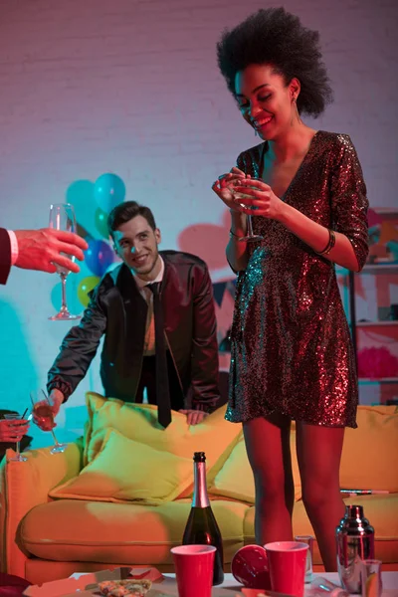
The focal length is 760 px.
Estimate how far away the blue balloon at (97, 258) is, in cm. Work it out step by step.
Edge pixels: (100, 239), (100, 277)
True size ≈ 22.4 cm
Size in pixels = 277 − 239 = 38 px
Depth = focal length × true size / size in pixels = 760 × 22.4 / 38 = 448.0 cm
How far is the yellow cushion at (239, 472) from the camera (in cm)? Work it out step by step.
Edge pixels: (207, 475), (299, 474)
True size ≈ 38.1 cm
Size in pixels = √((299 − 207)² + (475 − 474)²) = 92 px
Depth = focal length × true size / size in pixels = 760 × 38.1 / 92 = 314.7 cm
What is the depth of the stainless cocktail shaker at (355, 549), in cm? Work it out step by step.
Edge pixels: (355, 504), (355, 593)
True size ≈ 16.0 cm
Size in pixels = 593 − 504 = 89 px
Depth = focal length × true size / size in pixels = 760 × 16.0 / 89 = 136.6 cm
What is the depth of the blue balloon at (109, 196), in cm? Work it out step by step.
Edge pixels: (108, 173), (108, 214)
True size ≈ 23.7 cm
Size in pixels = 214 − 173 = 41 px
Depth = focal length × true size / size in pixels = 760 × 23.7 / 41 = 439.3 cm
